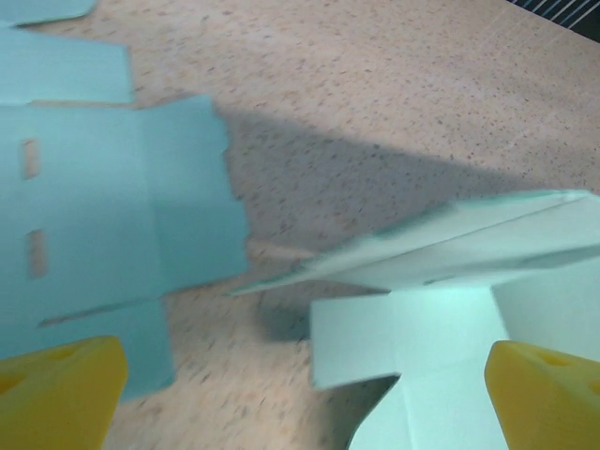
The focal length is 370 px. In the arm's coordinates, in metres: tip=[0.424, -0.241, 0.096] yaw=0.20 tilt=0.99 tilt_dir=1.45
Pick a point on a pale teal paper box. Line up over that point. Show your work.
Pale teal paper box: at (499, 243)
Spot straight below the gripper: (225, 374)
Offset right in the picture: about 0.054 m
Offset up in the picture: about 0.033 m
Picture right, in the arm's axes = (cos(yaw), sin(yaw)) = (cos(0.20), sin(0.20)) = (0.980, 0.199)
Picture up, in the arm's axes = (-sin(yaw), cos(yaw)) = (-0.199, 0.980)
Move = offset right * picture right + offset up * picture up = 0.054 * (0.980, 0.199) + 0.033 * (-0.199, 0.980) = (0.046, 0.043) m
Target = tip + move = (0.424, -0.241) + (0.046, 0.043) = (0.470, -0.198) m
Distance to move = sqrt(0.046^2 + 0.043^2) = 0.063 m
Lined up to begin with (within 0.02 m)? 0.063 >= 0.02, so no
